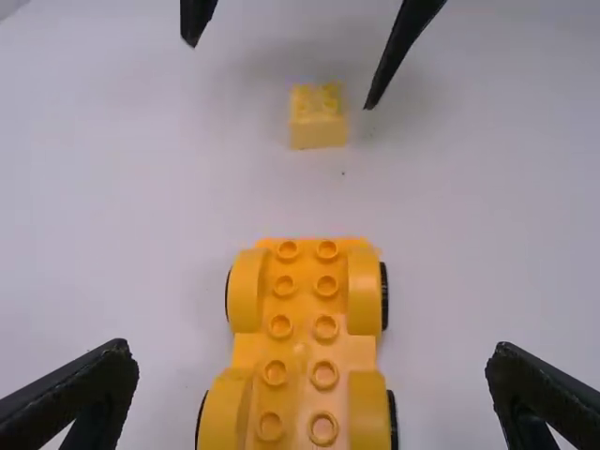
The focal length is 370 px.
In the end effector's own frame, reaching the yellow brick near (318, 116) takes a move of 0 inches right, 2 inches up and 6 inches forward.
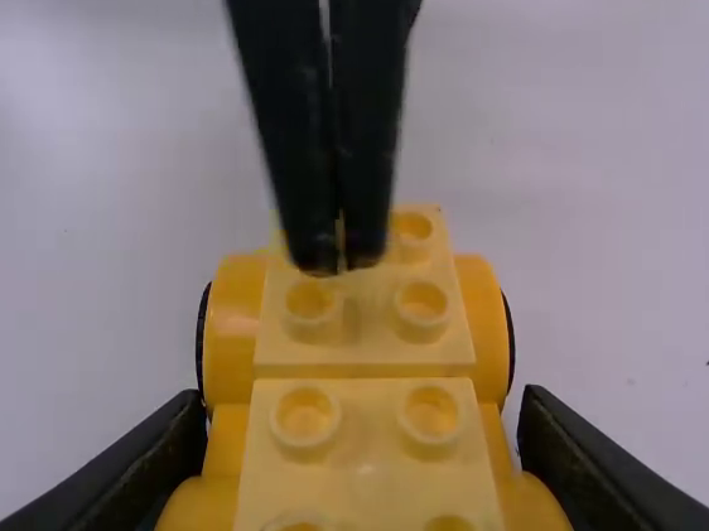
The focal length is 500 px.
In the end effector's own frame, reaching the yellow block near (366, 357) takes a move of 0 inches right, 1 inch up and 0 inches back.
